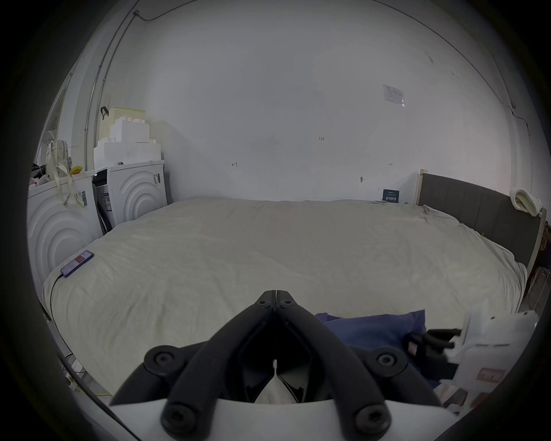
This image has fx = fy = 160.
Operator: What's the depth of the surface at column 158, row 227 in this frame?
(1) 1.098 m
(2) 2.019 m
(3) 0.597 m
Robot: (3) 0.597 m
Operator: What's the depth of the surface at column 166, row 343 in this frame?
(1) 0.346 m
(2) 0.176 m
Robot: (2) 0.176 m
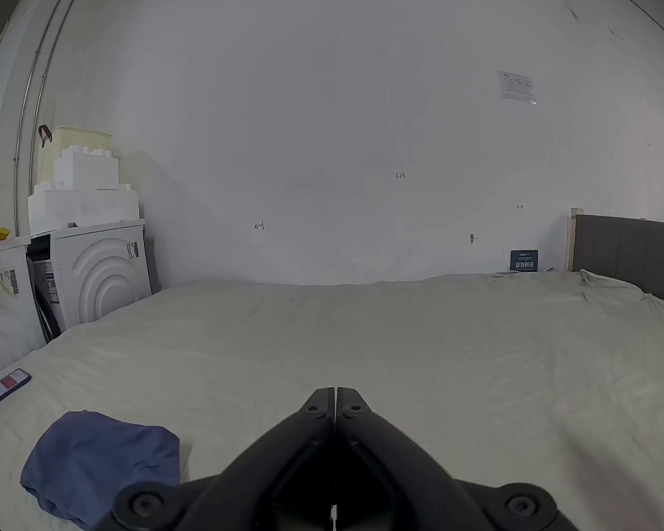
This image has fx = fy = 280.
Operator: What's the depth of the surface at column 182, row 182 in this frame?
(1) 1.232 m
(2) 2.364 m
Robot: (1) 1.232 m
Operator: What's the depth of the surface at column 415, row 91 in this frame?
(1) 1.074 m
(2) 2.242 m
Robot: (1) 1.074 m
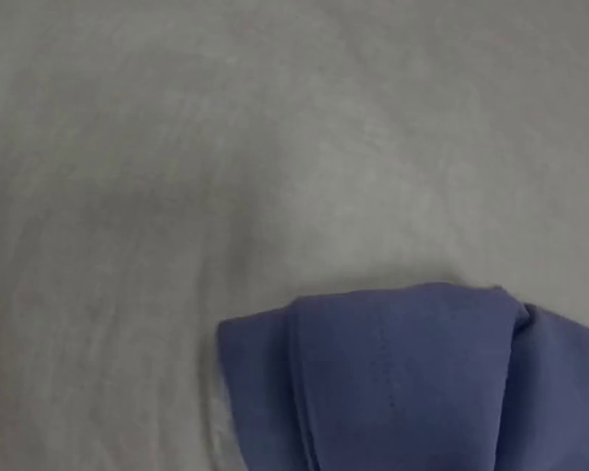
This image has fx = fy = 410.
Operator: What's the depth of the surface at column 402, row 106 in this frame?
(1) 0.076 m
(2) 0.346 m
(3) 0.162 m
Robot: (3) 0.162 m
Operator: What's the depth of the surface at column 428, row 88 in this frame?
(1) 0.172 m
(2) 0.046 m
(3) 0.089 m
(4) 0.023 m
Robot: (1) 0.172 m
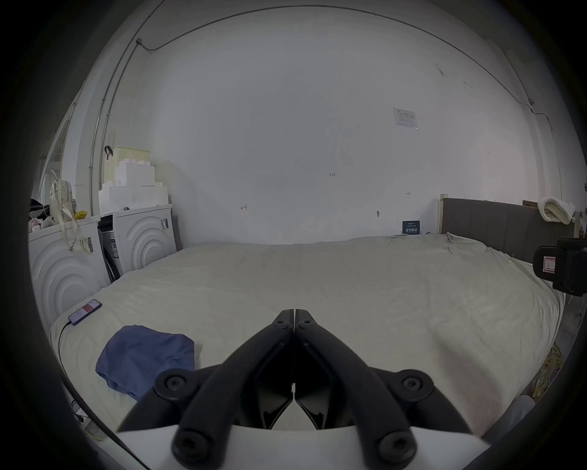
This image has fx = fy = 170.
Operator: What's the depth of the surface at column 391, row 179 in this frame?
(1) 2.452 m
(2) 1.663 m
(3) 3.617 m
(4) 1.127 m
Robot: (4) 1.127 m
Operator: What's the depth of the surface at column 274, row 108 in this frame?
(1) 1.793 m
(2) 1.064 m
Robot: (2) 1.064 m
